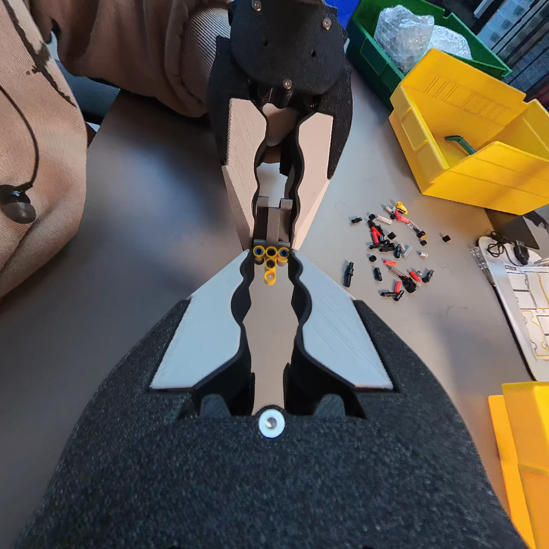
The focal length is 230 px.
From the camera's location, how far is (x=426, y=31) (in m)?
0.375

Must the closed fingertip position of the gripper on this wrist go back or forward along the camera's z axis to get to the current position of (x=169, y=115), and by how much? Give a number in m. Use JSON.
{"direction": "forward", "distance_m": 0.109}

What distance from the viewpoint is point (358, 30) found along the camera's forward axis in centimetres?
44.4

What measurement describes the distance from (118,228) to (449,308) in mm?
362

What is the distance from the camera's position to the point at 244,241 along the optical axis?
0.166m

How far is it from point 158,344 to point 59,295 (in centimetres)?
13.8

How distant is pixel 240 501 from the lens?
1.61 inches

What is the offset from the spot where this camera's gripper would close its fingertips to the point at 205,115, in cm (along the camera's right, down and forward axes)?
(-8.4, -17.9, 12.8)

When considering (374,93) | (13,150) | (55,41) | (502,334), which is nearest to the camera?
(13,150)

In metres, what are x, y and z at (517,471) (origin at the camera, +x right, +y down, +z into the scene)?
(0.209, 0.169, 0.198)

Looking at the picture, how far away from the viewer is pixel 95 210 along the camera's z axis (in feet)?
0.622

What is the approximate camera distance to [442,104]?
1.395ft

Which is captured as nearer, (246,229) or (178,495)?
(178,495)

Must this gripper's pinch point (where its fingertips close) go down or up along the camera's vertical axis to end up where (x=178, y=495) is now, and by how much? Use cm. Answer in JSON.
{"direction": "down", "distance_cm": 5.4}

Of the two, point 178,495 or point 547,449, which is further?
point 547,449

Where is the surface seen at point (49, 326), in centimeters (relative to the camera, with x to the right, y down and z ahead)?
(-14.6, 3.4, 14.9)

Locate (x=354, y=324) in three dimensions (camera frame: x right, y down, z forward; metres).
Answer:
(0.029, 0.018, 0.083)

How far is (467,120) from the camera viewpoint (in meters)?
0.457

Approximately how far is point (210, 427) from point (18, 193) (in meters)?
0.175

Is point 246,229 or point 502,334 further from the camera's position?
point 502,334

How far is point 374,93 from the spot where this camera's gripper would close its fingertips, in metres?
0.514

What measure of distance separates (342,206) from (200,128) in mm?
194

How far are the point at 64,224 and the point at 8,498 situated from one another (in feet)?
0.508

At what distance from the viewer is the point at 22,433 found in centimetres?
12.6

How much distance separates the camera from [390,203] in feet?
1.083

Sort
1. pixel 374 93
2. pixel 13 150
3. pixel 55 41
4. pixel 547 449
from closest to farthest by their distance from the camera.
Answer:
pixel 13 150 → pixel 547 449 → pixel 55 41 → pixel 374 93

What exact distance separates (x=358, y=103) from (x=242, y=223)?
424mm
